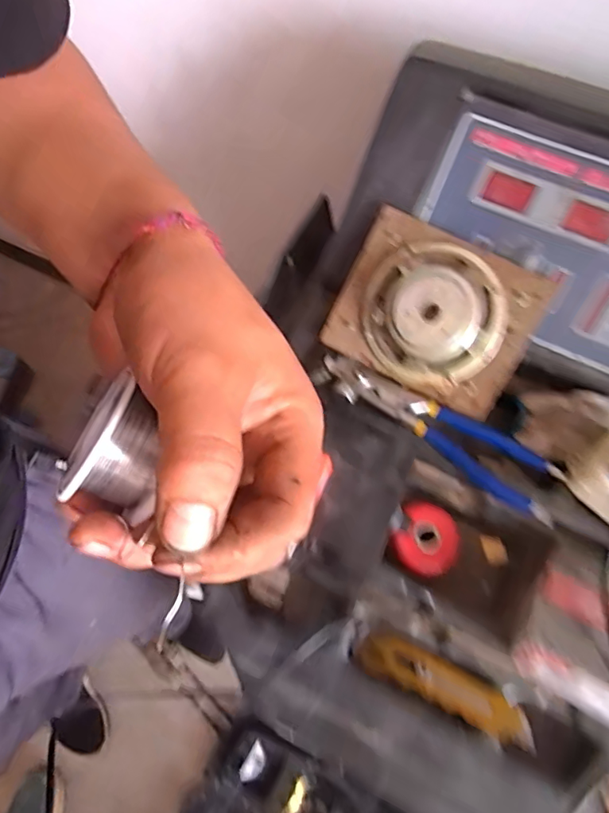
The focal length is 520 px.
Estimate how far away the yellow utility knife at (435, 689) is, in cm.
43.3
